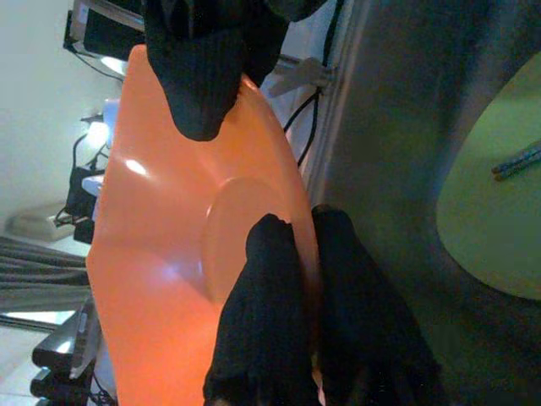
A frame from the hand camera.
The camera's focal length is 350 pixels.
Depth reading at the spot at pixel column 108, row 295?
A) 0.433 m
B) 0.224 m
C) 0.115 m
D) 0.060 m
B
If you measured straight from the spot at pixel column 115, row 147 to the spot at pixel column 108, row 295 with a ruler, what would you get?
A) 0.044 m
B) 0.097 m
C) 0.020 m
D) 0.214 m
B
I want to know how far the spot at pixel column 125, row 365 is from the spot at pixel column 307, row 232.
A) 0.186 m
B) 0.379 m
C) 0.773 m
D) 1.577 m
A
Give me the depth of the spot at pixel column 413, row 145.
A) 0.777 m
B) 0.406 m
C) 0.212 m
B
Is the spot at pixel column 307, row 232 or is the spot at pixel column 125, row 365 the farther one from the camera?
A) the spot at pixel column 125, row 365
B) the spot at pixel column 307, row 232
A
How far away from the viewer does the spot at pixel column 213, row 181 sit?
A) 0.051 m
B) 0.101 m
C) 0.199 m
C
